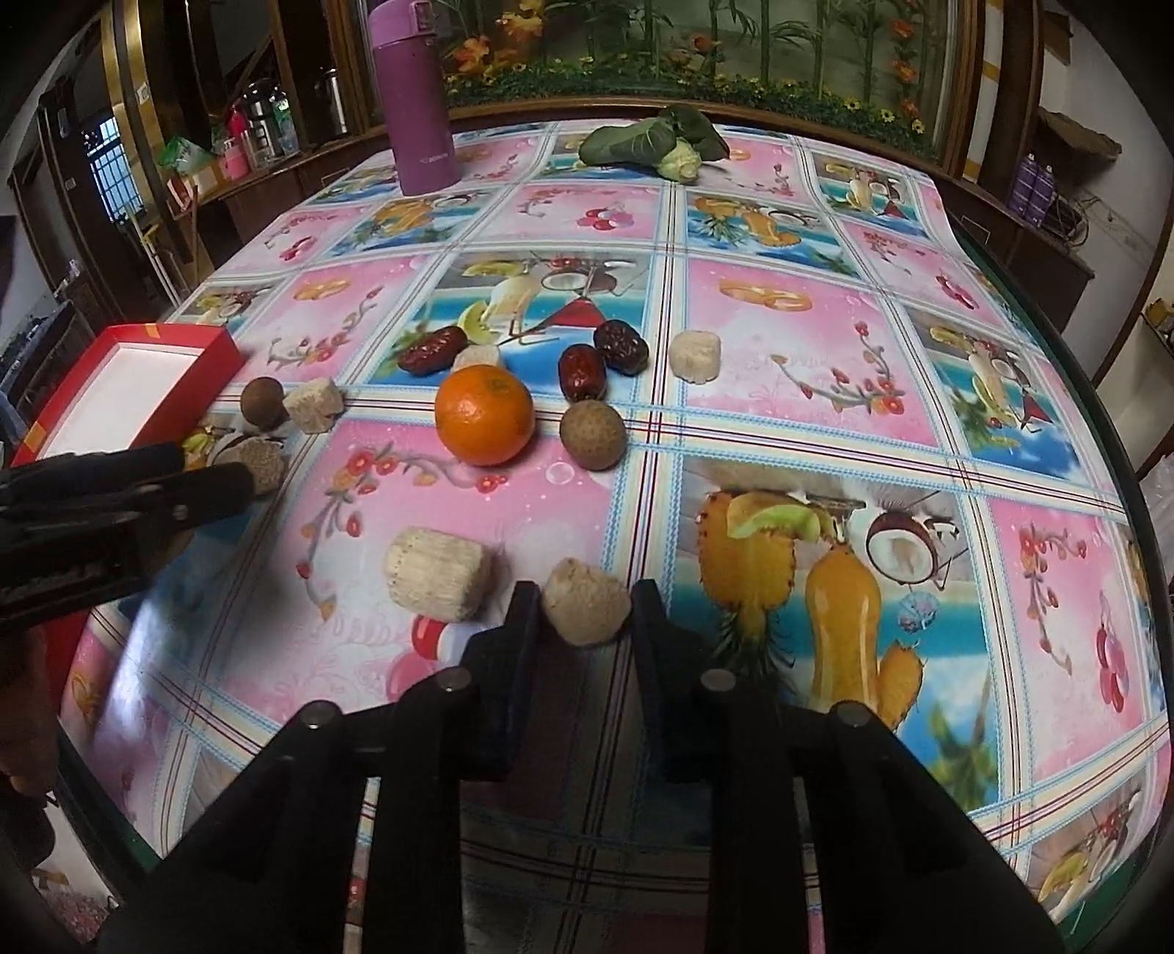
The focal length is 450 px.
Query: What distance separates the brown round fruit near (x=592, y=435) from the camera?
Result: 143 millimetres.
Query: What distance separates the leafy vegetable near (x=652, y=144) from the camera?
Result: 317 millimetres.
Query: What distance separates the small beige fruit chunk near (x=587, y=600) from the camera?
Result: 115 millimetres.
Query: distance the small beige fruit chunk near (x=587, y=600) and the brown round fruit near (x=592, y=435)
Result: 54 millimetres.
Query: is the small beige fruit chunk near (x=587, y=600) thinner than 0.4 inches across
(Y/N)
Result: N.
